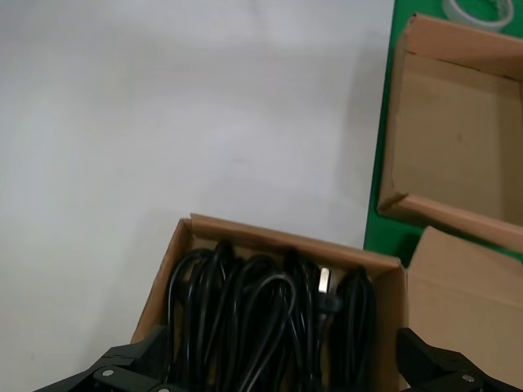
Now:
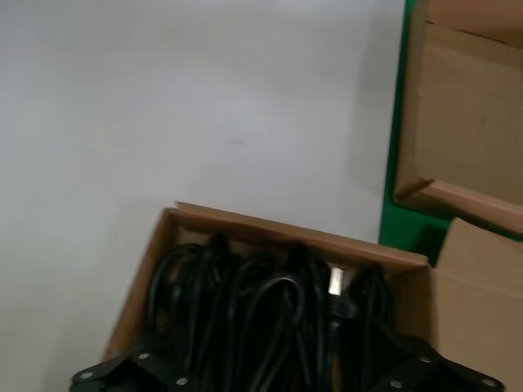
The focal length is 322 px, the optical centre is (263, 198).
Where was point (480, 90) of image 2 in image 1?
[456, 112]
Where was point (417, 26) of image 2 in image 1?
[399, 58]
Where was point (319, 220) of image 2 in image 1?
[311, 229]
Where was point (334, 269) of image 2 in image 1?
[323, 270]
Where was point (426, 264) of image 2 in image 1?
[400, 265]
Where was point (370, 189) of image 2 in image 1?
[357, 202]
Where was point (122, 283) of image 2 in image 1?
[143, 282]
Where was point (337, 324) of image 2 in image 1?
[325, 316]
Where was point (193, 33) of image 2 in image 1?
[202, 65]
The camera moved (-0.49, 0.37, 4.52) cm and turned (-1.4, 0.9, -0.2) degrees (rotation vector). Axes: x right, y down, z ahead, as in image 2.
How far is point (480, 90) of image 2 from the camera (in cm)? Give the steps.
Match in image 1: (456, 112)
Lens distortion: small
Corrected for the turn = (456, 112) rotated by (1.4, -0.9, 0.2) degrees = (451, 105)
Parallax in x = 451 - 480 = -29 px
Pixels from centre = 451 - 263 = 188 px
Depth = (focal length × move right - pixels from centre × move ahead) / parallax = (322 × (-0.49) - 188 × 4.52) / (-29) = (-157.78 - 849.76) / (-29) = -1007.54 / (-29) = 34.7 cm
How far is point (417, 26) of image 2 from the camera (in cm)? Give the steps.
Match in image 1: (399, 58)
Lens distortion: small
Corrected for the turn = (399, 58) rotated by (1.4, -0.9, 0.2) degrees = (395, 50)
Parallax in y = 50 - 26 = 24 px
Pixels from centre = 50 - 198 = -148 px
Depth = (focal length × move down - pixels from centre × move ahead) / parallax = (322 × 0.37 - (-148) × 4.52) / 24 = (119.14 - (-668.96)) / 24 = 788.1 / 24 = 32.8 cm
